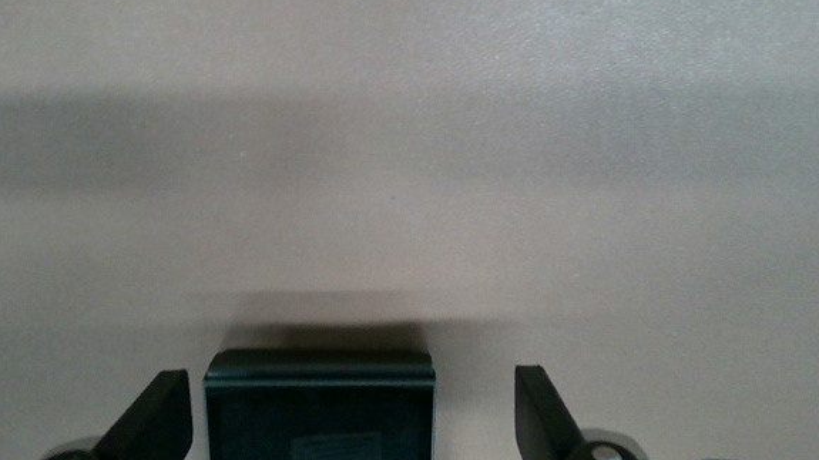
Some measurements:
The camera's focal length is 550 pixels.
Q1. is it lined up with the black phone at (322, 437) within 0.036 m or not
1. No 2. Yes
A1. 2

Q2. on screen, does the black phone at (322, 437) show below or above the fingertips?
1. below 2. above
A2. 1

